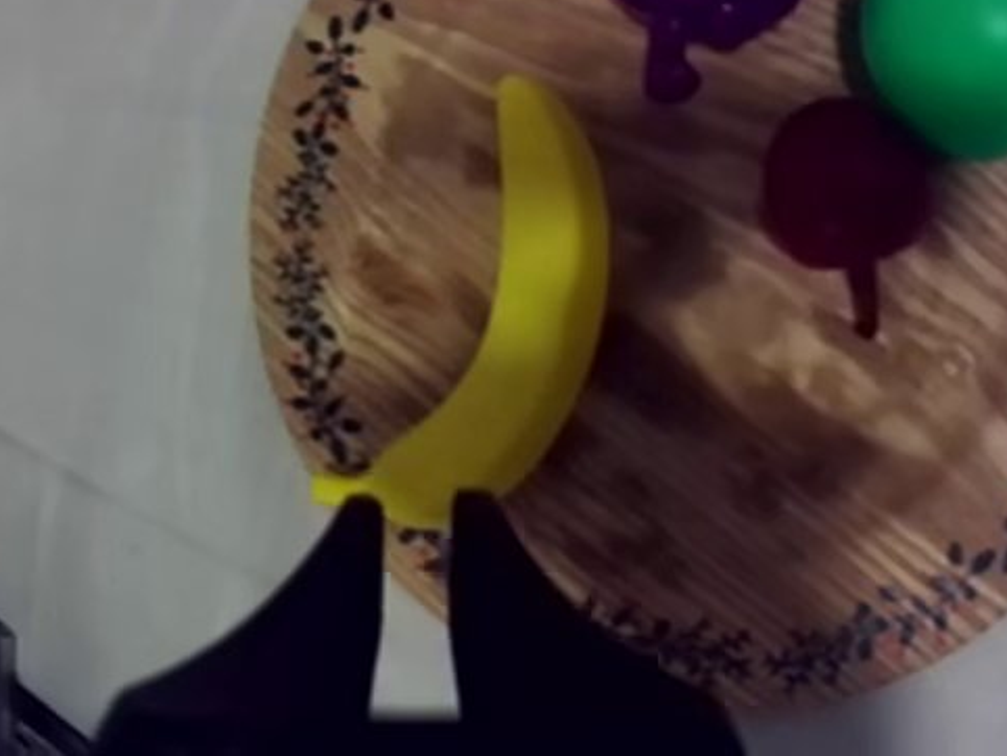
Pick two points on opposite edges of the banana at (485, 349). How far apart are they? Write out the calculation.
Real size: about 12.9 cm
Opposite edges: (402, 526), (586, 138)
Apparent size = sqrt((586 - 402)^2 + (526 - 138)^2) = 429 px
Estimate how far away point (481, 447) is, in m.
0.228
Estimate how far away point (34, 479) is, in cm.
35.1
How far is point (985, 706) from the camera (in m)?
0.205
